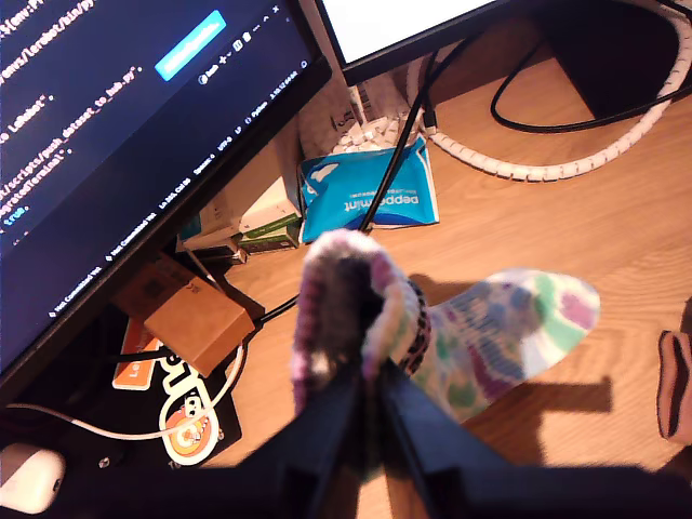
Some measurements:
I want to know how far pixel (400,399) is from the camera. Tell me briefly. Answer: It's roughly 10.3 centimeters from the lens.
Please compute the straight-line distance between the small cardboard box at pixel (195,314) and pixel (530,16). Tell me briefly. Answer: Around 40.3 centimeters, point to point.
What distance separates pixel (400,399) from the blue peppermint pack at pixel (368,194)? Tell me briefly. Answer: 30.4 centimeters
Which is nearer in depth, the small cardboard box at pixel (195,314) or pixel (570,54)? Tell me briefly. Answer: the small cardboard box at pixel (195,314)
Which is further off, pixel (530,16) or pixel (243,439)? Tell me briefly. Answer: Pixel (530,16) is more distant.
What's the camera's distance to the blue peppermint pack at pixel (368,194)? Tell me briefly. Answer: Close to 39.5 centimeters.
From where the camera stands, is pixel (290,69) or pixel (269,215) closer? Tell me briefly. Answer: Pixel (290,69) is the nearer one.
